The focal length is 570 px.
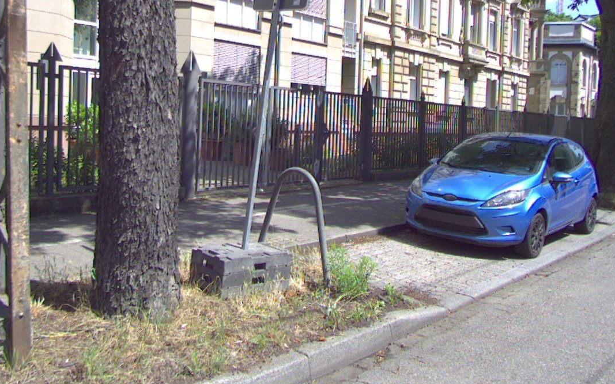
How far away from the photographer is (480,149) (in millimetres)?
8641

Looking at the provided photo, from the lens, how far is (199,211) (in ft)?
26.9

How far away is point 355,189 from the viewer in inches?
466

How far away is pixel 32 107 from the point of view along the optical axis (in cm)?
284

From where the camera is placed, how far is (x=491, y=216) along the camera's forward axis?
7.30 metres

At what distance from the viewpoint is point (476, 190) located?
7427mm

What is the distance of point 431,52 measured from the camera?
2773 centimetres

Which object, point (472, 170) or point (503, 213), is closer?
point (503, 213)

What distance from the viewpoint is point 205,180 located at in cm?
1163

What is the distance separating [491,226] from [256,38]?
13.0 meters

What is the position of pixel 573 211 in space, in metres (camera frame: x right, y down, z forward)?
(3.62, 0.23, 8.57)

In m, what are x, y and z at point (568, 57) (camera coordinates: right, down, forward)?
(20.27, -10.25, 47.50)

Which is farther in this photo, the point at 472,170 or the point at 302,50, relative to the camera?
the point at 302,50

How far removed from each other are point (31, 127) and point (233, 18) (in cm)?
1587

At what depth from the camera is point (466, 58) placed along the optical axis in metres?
30.6

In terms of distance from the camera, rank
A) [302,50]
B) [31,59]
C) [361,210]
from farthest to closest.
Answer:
1. [302,50]
2. [361,210]
3. [31,59]

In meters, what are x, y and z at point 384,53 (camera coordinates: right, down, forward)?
(3.25, -5.75, 24.81)

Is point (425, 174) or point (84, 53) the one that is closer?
point (425, 174)

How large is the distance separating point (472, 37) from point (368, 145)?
69.9ft

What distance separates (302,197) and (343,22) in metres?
13.7

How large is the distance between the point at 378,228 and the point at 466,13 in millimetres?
25404

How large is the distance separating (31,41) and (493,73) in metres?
33.9

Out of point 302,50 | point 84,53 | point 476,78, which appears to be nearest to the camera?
point 84,53
